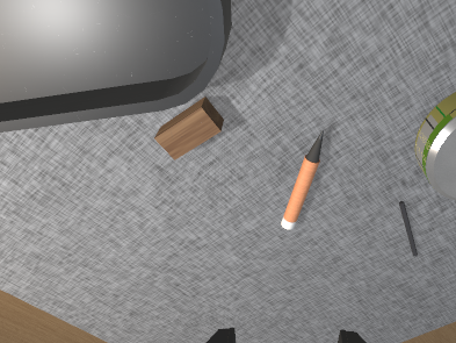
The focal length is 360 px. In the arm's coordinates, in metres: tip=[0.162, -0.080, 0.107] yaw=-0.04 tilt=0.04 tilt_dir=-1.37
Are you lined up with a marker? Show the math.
Marker: pixel (302, 185)
Going straight down, the gripper lands at: (280, 117)
Error right in the picture ≈ 0.019 m
Error up in the picture ≈ -0.054 m
Picture right, in the arm's axes = (cos(yaw), sin(yaw)) = (cos(-0.04), sin(-0.04)) = (0.999, -0.040)
Picture up, in the arm's axes = (-sin(yaw), cos(yaw)) = (0.040, 0.999)
Move = error right * picture right + error up * picture up = 0.019 * (0.999, -0.040) + (-0.054) * (0.040, 0.999) = (0.017, -0.055) m
New position = tip + move = (0.162, -0.080) + (0.017, -0.055) = (0.179, -0.135) m
Distance to move = sqrt(0.017^2 + (-0.055)^2) = 0.058 m
Lined up (within 0.02 m)? 0.058 >= 0.02, so no
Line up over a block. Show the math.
Block: pixel (189, 128)
Going straight down, the gripper lands at: (280, 117)
Error right in the picture ≈ -0.066 m
Error up in the picture ≈ -0.002 m
Picture right, in the arm's axes = (cos(yaw), sin(yaw)) = (cos(-0.04), sin(-0.04)) = (0.999, -0.040)
Picture up, in the arm's axes = (-sin(yaw), cos(yaw)) = (0.040, 0.999)
Move = error right * picture right + error up * picture up = -0.066 * (0.999, -0.040) + (-0.002) * (0.040, 0.999) = (-0.066, 0.001) m
New position = tip + move = (0.162, -0.080) + (-0.066, 0.001) = (0.096, -0.079) m
Distance to move = sqrt((-0.066)^2 + 0.001^2) = 0.066 m
Lined up before the move (within 0.02 m)? 0.066 >= 0.02, so no
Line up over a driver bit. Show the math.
Driver bit: pixel (407, 228)
Going straight down, the gripper lands at: (280, 117)
Error right in the picture ≈ 0.121 m
Error up in the picture ≈ -0.107 m
Picture right, in the arm's axes = (cos(yaw), sin(yaw)) = (cos(-0.04), sin(-0.04)) = (0.999, -0.040)
Picture up, in the arm's axes = (-sin(yaw), cos(yaw)) = (0.040, 0.999)
Move = error right * picture right + error up * picture up = 0.121 * (0.999, -0.040) + (-0.107) * (0.040, 0.999) = (0.117, -0.112) m
New position = tip + move = (0.162, -0.080) + (0.117, -0.112) = (0.279, -0.192) m
Distance to move = sqrt(0.117^2 + (-0.112)^2) = 0.162 m
Lined up before the move (within 0.02 m)? 0.162 >= 0.02, so no
